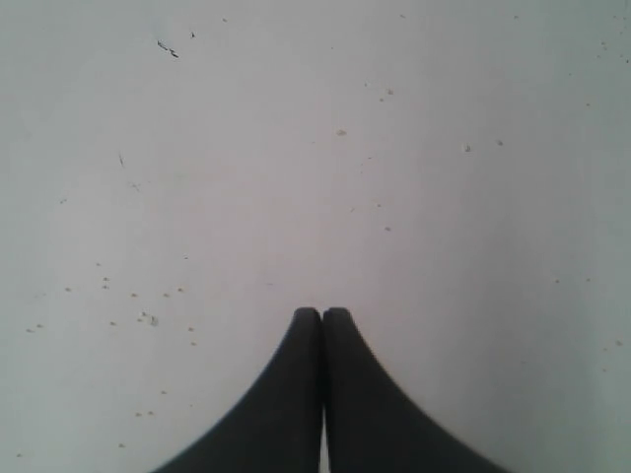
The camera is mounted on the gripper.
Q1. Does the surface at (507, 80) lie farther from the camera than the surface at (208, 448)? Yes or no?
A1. yes

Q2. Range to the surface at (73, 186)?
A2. 9.9 inches from the camera.

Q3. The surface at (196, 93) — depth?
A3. It's 10.7 inches away.

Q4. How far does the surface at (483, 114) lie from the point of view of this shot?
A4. Roughly 11.5 inches from the viewpoint.

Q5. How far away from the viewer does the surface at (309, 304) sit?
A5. The camera is 10.1 inches from the surface at (309, 304).

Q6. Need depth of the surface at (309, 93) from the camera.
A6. That's 11.0 inches.

